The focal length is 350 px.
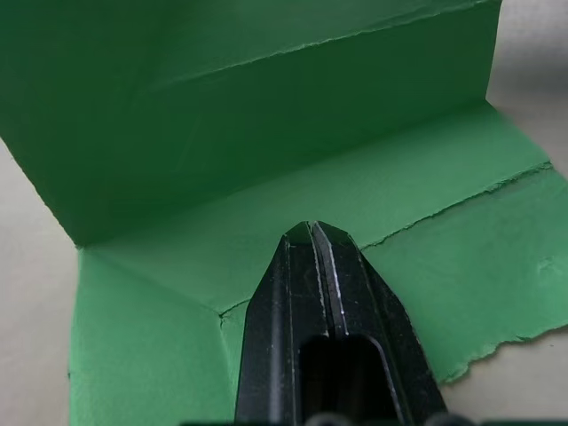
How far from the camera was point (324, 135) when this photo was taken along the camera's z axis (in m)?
0.122

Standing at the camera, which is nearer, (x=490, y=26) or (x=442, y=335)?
(x=442, y=335)

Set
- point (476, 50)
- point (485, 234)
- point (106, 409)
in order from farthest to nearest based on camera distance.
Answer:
point (476, 50)
point (485, 234)
point (106, 409)

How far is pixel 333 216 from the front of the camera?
110mm

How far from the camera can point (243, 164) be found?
0.117 meters

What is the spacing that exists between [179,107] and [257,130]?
2.5 centimetres

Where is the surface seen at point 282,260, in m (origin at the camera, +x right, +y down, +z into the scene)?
(0.000, 0.010, 0.074)

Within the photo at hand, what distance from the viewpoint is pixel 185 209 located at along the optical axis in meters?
0.116

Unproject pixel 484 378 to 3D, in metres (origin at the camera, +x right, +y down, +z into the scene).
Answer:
(0.048, 0.040, 0.084)

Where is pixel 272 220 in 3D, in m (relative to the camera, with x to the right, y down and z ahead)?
(-0.004, 0.003, 0.111)

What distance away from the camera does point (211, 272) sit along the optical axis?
0.329 ft

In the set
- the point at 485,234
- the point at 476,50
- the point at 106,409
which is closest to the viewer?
the point at 106,409

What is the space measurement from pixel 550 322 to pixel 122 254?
11.9 cm

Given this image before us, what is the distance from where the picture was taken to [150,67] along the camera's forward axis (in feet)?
0.302

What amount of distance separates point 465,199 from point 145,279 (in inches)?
3.91

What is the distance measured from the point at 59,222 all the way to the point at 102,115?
0.036m

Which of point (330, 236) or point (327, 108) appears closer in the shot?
point (330, 236)

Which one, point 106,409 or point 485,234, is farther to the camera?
point 485,234

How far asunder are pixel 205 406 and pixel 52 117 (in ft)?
0.260

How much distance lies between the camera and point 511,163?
0.115 m

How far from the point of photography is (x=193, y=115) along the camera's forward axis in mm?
102

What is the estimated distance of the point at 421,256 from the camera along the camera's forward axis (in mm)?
100

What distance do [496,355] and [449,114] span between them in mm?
89
